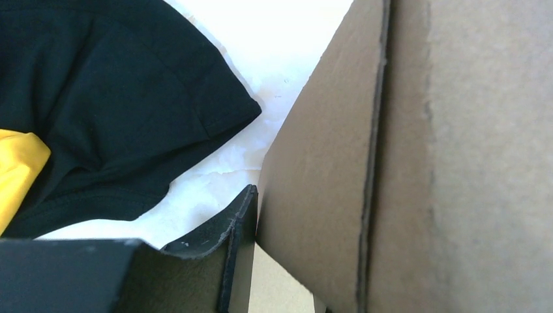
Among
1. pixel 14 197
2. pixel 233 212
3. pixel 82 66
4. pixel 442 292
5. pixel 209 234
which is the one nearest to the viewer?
pixel 442 292

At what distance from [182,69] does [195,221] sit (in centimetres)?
11.2

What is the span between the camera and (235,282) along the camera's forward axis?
0.080m

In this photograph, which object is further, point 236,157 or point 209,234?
point 236,157

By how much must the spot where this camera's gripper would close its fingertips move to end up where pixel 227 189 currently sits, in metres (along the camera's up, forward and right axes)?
(-0.006, 0.066, -0.041)

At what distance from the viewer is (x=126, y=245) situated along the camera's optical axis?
34 millimetres

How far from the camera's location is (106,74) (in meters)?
0.192

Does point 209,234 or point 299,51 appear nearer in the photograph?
point 209,234

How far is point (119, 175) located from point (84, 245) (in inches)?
7.44

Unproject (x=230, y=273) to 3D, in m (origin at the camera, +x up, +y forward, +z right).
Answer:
(-0.030, 0.073, -0.013)

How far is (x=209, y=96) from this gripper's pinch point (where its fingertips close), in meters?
0.092

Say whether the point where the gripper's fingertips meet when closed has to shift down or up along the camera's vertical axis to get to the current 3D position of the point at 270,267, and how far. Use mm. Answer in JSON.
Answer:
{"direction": "down", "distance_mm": 68}

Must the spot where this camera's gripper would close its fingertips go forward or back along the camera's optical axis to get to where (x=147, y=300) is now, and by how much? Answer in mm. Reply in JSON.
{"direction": "back", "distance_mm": 114}

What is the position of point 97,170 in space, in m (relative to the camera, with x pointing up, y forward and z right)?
(-0.010, 0.195, -0.129)

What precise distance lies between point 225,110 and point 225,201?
6.9 cm

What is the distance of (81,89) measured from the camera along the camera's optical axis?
187 mm

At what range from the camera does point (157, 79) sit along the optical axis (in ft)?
0.660

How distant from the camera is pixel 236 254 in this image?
0.079 meters

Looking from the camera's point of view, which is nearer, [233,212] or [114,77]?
[233,212]

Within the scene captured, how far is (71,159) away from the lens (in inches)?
7.04

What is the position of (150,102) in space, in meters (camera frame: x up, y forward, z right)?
(0.039, 0.202, -0.094)

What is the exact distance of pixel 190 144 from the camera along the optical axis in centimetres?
20.3

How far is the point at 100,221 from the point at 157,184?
0.052 m

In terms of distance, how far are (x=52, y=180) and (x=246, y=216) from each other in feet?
0.497

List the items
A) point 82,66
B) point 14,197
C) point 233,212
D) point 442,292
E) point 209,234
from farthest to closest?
point 82,66
point 14,197
point 233,212
point 209,234
point 442,292

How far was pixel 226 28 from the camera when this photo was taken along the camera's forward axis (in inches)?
8.48

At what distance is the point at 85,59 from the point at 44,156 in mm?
70
